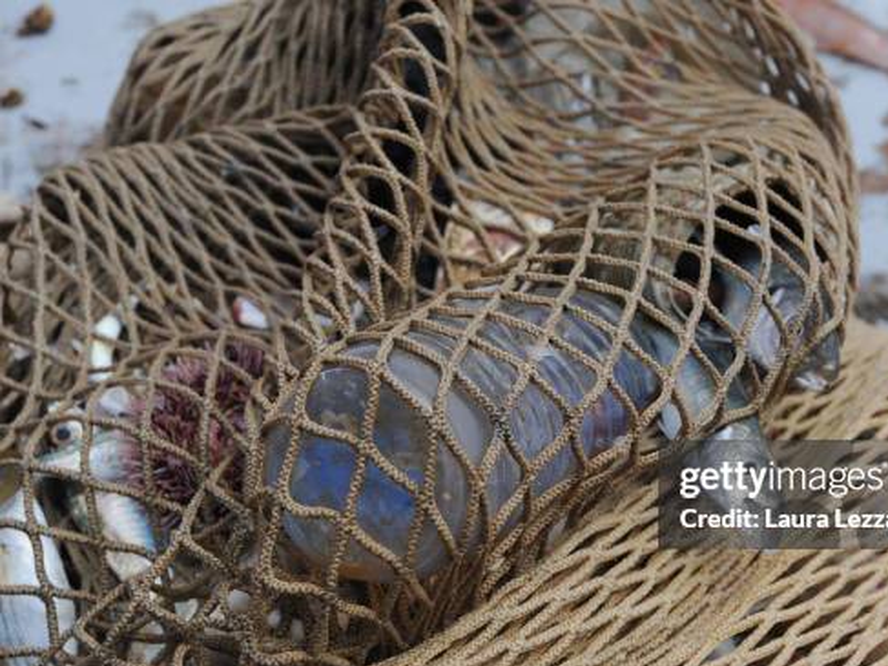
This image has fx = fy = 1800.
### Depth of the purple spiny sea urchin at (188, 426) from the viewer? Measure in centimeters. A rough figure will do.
Close to 69 cm.

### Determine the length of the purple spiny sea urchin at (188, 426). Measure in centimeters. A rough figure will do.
Roughly 8 cm.

